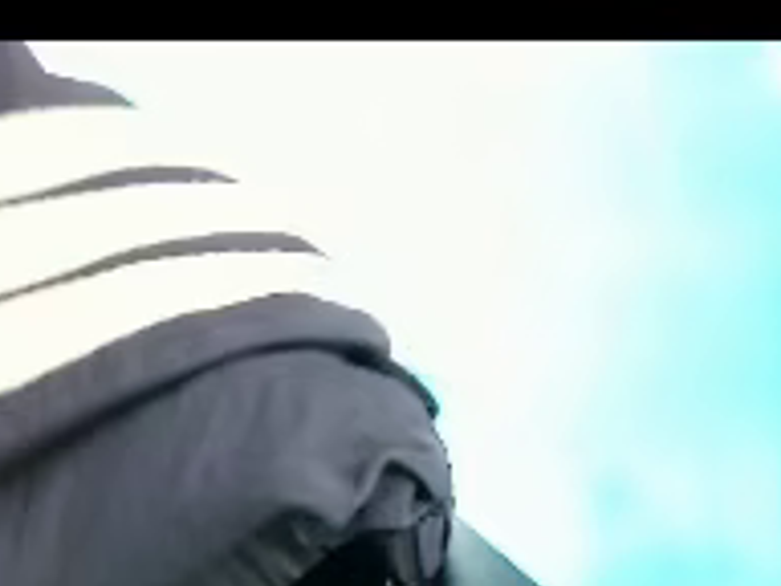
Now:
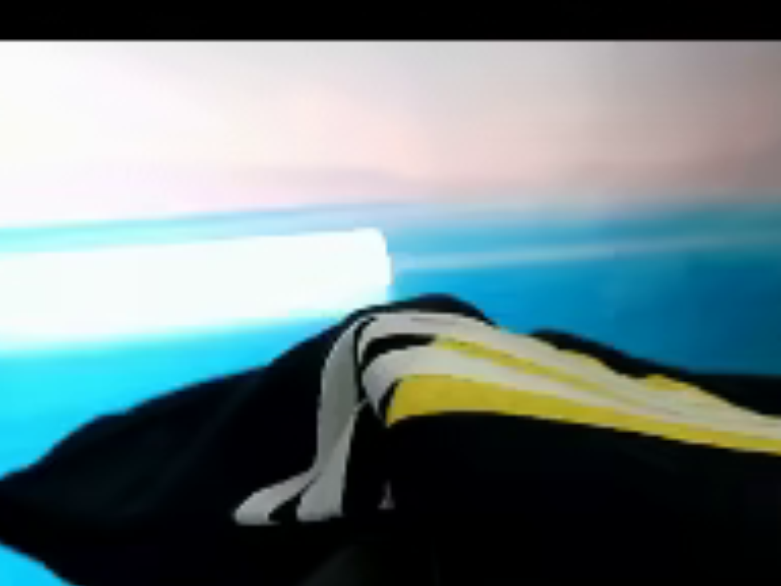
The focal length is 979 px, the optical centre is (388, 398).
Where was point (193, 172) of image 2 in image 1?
out of view
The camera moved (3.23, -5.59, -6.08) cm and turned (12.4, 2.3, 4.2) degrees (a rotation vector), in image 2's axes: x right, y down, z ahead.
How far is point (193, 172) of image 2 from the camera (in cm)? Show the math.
Same point in image 1: out of view, so can't triangulate
Depth ~ 39.2 cm
